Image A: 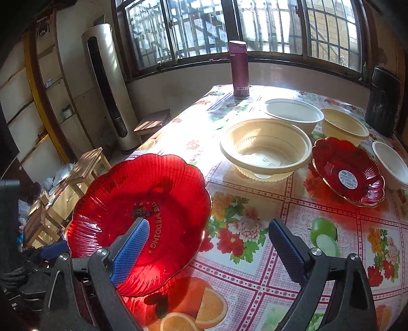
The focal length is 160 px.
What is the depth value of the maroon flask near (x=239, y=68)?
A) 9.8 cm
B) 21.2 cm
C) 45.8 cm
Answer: C
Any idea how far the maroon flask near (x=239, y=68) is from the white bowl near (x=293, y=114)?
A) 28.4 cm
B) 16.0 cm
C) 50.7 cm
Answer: A
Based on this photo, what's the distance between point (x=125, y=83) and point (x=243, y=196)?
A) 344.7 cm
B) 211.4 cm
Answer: B
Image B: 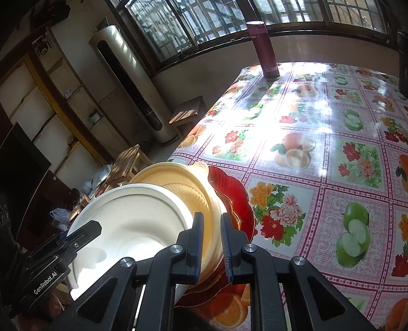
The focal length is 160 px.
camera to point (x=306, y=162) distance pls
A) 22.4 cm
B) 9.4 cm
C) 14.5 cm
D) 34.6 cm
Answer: A
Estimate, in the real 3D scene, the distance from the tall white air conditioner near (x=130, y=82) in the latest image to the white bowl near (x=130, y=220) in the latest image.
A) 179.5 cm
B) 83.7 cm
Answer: A
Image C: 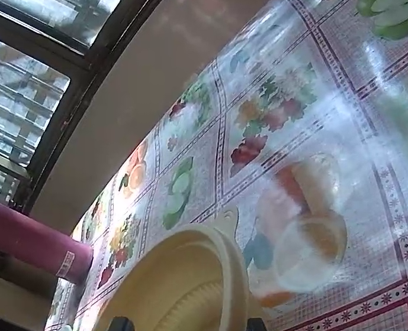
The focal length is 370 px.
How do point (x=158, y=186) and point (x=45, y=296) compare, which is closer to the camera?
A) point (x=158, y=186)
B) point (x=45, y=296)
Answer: A
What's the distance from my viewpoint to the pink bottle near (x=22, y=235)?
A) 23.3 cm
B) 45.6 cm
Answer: B
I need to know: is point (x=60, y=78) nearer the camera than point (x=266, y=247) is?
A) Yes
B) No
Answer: B
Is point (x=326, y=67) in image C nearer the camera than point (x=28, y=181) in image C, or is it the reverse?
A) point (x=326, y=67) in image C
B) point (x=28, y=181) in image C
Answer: A
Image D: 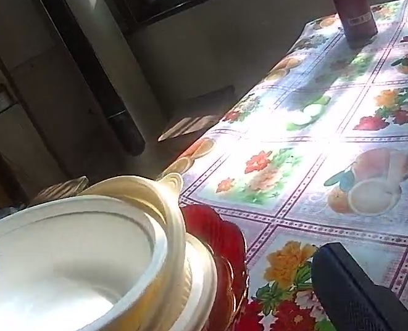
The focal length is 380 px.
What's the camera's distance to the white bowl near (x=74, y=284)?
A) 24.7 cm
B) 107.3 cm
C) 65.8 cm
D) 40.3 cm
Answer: A
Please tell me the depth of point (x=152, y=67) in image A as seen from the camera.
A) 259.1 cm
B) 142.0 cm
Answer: B
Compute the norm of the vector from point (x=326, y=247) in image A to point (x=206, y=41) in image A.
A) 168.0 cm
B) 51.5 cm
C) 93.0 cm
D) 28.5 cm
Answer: A
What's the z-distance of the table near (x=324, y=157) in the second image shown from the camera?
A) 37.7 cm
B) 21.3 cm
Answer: B
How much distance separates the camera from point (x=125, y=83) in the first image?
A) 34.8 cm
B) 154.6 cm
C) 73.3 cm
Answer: B
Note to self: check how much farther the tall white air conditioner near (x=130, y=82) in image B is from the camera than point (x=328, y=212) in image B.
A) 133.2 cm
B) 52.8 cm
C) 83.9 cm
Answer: A
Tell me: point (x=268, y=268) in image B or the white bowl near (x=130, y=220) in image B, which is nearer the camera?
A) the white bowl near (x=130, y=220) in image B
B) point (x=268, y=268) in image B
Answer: B
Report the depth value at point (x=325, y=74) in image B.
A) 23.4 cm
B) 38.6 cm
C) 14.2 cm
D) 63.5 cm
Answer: B
